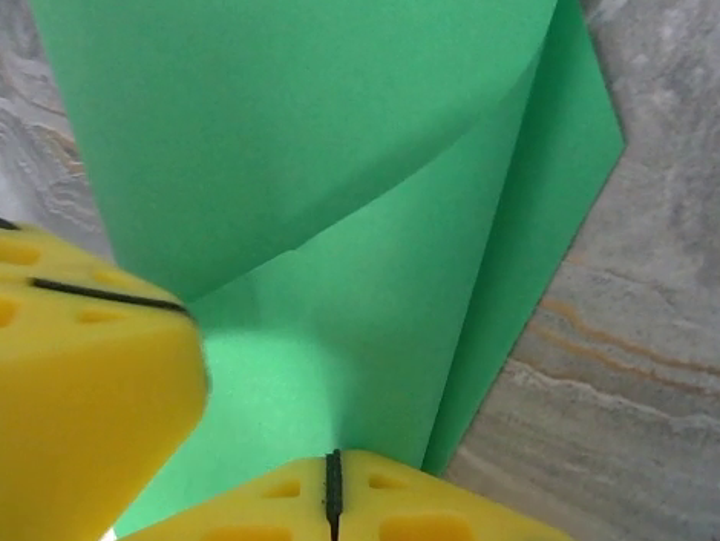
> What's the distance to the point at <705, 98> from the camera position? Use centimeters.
approximately 6.4 centimeters
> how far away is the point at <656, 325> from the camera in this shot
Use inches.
approximately 2.8 inches
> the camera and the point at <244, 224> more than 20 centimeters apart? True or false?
false
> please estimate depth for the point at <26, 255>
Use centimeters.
approximately 8.6 centimeters
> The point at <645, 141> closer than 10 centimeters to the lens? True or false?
true
